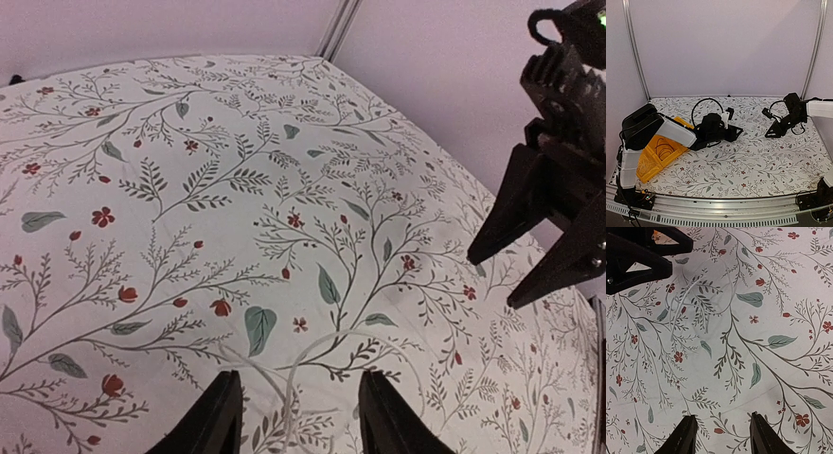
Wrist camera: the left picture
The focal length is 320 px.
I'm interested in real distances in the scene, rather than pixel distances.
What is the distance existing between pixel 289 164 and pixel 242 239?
107mm

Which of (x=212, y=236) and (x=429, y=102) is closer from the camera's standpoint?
(x=212, y=236)

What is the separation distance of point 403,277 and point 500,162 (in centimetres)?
37.6

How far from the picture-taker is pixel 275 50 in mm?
532

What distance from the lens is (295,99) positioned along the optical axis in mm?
398

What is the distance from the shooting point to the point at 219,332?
0.170 meters

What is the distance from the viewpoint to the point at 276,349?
0.580 feet

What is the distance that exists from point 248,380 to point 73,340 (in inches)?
3.81

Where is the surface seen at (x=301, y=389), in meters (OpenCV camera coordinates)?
(0.001, 0.094, 0.165)

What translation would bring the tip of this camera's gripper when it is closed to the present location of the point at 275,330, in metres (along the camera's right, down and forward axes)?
(-0.015, 0.013, 0.091)

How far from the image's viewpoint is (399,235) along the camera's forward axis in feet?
0.950

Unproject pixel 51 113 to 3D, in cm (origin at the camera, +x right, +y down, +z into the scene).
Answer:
(-22.9, -10.0, 22.6)

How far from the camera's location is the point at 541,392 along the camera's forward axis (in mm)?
221

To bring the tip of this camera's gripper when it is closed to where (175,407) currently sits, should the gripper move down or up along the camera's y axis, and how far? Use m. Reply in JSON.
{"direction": "down", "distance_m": 0.040}

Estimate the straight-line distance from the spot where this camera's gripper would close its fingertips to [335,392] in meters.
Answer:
0.092

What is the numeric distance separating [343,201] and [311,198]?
33 millimetres

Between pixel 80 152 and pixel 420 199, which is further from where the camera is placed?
pixel 420 199

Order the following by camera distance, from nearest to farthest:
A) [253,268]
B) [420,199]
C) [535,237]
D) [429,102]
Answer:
1. [253,268]
2. [420,199]
3. [535,237]
4. [429,102]

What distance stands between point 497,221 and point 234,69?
1.230 feet

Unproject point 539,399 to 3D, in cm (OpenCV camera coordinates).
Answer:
(22.5, 16.7, 21.4)

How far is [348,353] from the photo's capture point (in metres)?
0.191

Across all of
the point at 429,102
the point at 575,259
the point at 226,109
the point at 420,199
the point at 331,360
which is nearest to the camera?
the point at 575,259

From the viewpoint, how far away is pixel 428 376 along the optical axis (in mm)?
199

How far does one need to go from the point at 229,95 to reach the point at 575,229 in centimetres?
34.9

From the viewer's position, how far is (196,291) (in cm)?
18.1

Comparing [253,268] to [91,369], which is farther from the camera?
[253,268]

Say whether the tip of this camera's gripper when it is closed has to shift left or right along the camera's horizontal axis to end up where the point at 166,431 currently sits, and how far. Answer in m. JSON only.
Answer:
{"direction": "left", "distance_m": 0.065}
